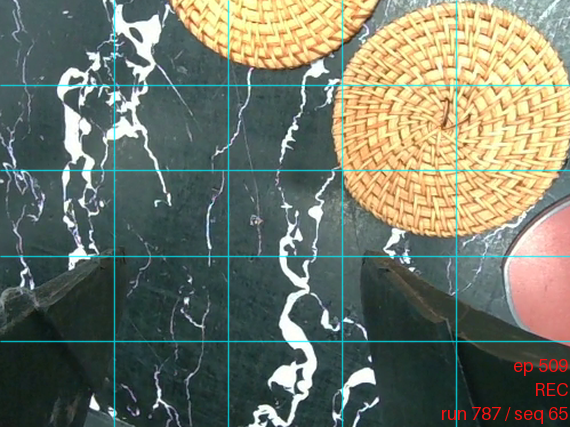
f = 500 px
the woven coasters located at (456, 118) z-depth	8 inches
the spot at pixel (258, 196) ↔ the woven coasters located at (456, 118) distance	4 inches
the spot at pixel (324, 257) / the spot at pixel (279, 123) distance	3 inches
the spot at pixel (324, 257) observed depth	10 inches
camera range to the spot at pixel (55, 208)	11 inches
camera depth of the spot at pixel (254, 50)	9 inches
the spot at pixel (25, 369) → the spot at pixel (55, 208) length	9 inches
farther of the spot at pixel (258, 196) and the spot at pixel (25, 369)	The spot at pixel (258, 196)
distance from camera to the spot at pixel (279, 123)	9 inches
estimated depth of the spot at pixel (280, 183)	10 inches
